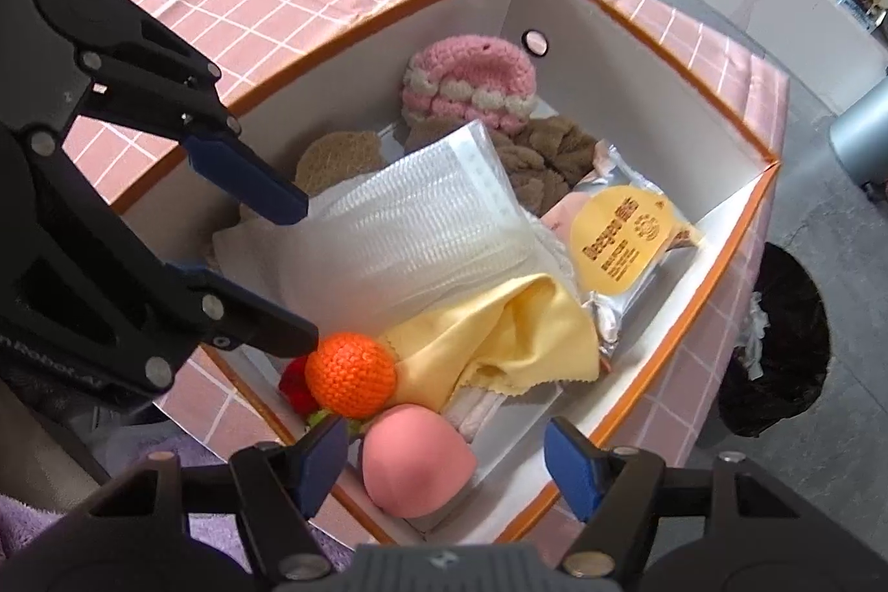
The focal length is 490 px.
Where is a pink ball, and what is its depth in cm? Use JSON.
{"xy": [417, 461], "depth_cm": 19.5}
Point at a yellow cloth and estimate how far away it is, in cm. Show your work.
Position in the image: (522, 334)
Endpoints: (396, 361), (591, 321)
Size in the image = sqrt((591 - 396)**2 + (361 - 321)**2) = 199 px
True size ~ 9.1 cm
Depth = focal length * true size / size in the image = 490 * 9.1 / 199 = 22.4 cm
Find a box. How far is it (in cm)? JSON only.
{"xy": [605, 74], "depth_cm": 28.9}
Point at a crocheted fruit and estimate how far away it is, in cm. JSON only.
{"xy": [349, 376], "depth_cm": 20.4}
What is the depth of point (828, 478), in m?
0.793
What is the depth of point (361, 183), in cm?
23.0
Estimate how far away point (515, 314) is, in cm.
21.9
